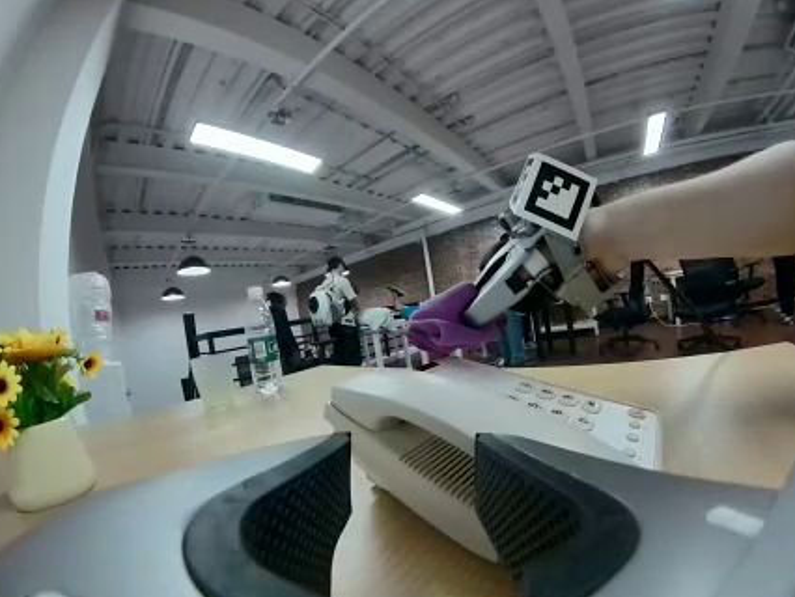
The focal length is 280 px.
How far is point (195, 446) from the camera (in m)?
0.286
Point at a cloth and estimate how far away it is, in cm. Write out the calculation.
Pixel: (439, 329)
Opposite edges: (433, 297), (460, 348)
Span in the image = √((460 - 433)² + (348 - 297)²) = 58 px
Real span ≈ 6.4 cm
Distance from the camera = focal length · real span / span in the image = 280 · 6.4 / 58 = 30.9 cm
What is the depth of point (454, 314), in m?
0.305
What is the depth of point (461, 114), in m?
2.901
